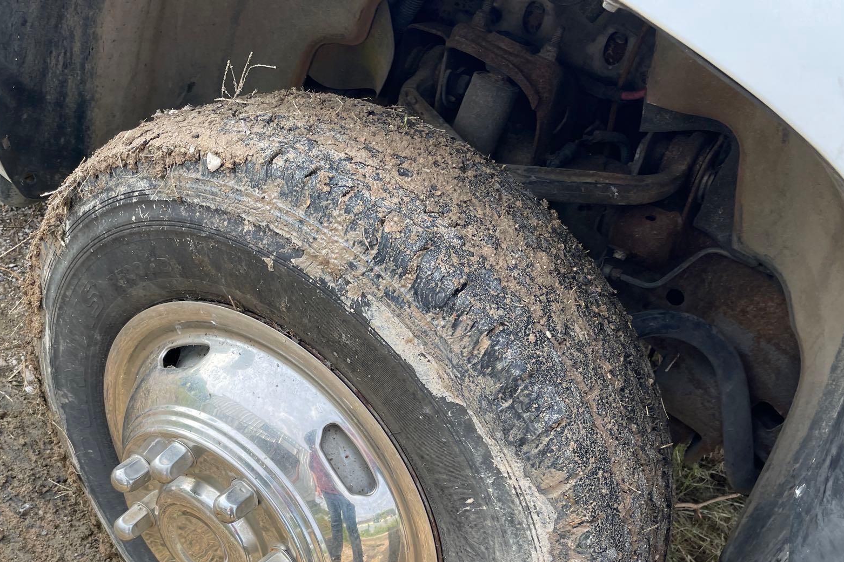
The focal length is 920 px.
What distance separates the wheel vent slot at x=347, y=460 from the camera?
(A) 65.0 cm
(B) 41.0 cm
(C) 102.9 cm
(C)
What's the camera's distance to the muddy tire at x=420, y=363?
(A) 215.5 cm
(B) 337.7 cm
(C) 87.8 cm
(D) 137.6 cm
(C)
Find the depth of the surface at x=465, y=374.
(A) 86.5 cm
(B) 44.7 cm
(A)
How far is the wheel vent slot at x=347, y=460 located from the surface at x=399, y=190?
(A) 61.8 cm
(B) 15.1 cm
(C) 30.5 cm
(C)
